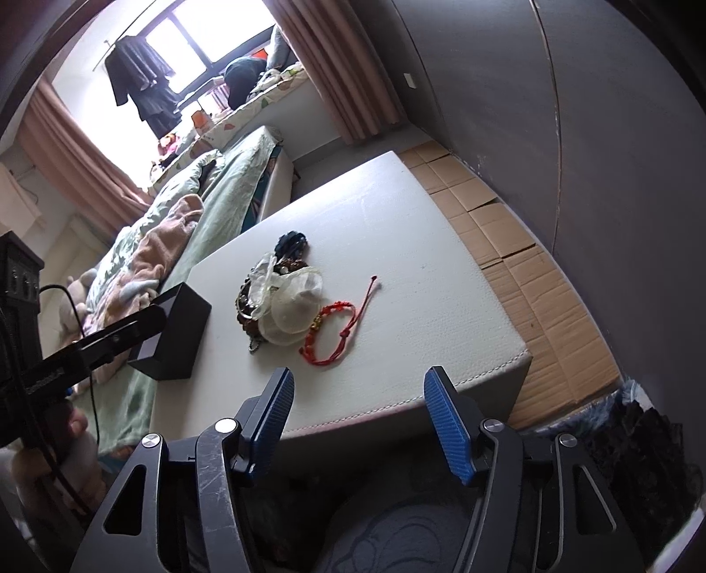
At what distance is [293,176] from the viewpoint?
156.4 cm

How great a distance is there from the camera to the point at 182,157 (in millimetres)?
1436

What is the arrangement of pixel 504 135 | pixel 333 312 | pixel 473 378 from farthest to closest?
pixel 504 135 → pixel 333 312 → pixel 473 378

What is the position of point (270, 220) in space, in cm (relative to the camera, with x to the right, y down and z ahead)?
(-14.2, -13.6, 41.7)

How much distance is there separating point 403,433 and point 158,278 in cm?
61.9

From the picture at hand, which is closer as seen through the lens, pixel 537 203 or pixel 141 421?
pixel 141 421

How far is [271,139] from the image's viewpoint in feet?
4.31

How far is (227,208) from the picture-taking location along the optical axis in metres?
0.70

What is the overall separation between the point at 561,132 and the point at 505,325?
491mm

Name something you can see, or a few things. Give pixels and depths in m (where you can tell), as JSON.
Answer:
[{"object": "red bracelet", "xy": [331, 335]}, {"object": "floor", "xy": [530, 273], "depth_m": 0.619}]

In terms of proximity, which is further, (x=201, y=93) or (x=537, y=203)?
(x=201, y=93)

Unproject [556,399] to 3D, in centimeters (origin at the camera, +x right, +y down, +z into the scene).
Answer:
(42.1, 20.4, 43.6)

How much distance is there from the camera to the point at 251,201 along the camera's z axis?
88.6 centimetres

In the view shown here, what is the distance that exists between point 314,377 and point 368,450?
86 mm

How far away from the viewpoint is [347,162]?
4.833 feet

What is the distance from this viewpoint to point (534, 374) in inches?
19.31

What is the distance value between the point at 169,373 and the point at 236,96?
2.01 m

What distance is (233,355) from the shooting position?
0.27m
